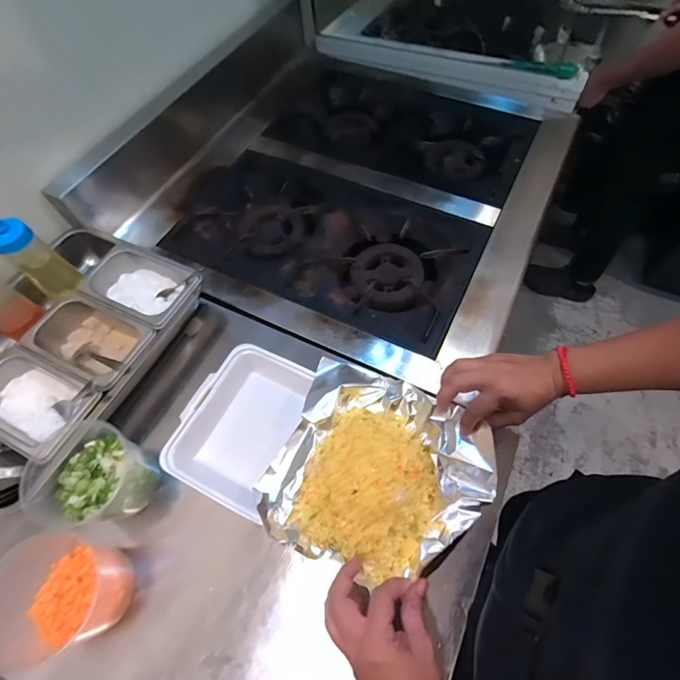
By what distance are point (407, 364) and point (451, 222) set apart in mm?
309

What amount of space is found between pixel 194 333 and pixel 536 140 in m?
0.817

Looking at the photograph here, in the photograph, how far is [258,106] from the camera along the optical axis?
0.889 meters

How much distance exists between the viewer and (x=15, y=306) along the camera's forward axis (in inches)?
23.32

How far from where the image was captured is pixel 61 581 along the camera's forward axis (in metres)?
0.463

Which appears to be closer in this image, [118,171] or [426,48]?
[118,171]

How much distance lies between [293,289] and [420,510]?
400 millimetres

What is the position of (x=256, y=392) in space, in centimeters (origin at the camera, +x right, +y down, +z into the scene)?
(-11.8, 7.4, 56.5)

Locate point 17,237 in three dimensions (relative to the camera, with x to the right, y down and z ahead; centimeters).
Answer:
(-42.7, -13.7, 53.8)

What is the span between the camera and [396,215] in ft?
2.475

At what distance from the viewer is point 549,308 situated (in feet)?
4.892

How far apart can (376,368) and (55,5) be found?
2.458 feet

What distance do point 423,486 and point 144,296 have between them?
51.8 cm

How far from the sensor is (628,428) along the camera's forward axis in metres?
1.251

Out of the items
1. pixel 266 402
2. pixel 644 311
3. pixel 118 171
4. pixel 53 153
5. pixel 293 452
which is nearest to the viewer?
pixel 293 452

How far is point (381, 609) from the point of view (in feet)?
1.177

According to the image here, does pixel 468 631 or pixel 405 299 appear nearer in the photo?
pixel 468 631

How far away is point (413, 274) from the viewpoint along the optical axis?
724 millimetres

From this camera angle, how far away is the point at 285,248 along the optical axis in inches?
29.30

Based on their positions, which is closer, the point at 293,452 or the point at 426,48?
the point at 293,452

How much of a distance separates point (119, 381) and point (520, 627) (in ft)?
1.739

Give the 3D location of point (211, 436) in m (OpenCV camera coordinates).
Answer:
(-0.171, 0.128, 0.535)

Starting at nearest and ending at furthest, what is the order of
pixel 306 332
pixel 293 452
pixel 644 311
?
1. pixel 293 452
2. pixel 306 332
3. pixel 644 311
